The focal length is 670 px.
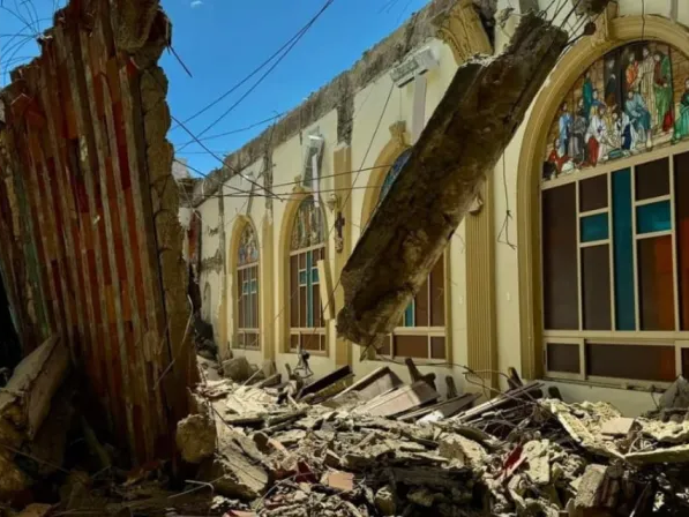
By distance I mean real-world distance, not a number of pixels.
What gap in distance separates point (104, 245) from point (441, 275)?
205 inches

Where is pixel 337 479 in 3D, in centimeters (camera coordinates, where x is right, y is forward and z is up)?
(-4, 434, -143)

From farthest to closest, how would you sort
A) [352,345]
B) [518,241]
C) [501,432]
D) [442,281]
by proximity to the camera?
[352,345]
[442,281]
[518,241]
[501,432]

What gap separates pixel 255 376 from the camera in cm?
1433

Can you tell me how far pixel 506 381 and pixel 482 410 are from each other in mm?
1183

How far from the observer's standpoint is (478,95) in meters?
4.01

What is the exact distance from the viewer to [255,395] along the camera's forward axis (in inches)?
369

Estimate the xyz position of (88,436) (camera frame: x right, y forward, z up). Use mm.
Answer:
(-1833, 4837, -1277)

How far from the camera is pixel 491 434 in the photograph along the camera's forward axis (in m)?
5.83

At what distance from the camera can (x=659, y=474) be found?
3.83 meters

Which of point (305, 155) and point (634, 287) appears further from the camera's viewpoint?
point (305, 155)

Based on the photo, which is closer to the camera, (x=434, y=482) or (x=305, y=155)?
(x=434, y=482)

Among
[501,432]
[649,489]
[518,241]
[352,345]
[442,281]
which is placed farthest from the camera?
[352,345]

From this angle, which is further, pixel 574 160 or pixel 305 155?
pixel 305 155

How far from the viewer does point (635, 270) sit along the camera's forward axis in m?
6.08

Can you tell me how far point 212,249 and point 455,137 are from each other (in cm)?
1494

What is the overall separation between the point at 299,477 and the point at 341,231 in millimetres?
7193

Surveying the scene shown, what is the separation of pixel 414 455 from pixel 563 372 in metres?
2.84

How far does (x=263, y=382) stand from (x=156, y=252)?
828 cm

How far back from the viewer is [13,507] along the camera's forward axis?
4.01 meters

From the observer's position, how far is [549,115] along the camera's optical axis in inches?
277

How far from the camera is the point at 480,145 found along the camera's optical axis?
411 centimetres

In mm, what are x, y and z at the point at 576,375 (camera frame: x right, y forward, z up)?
(2352, 6724, -1188)
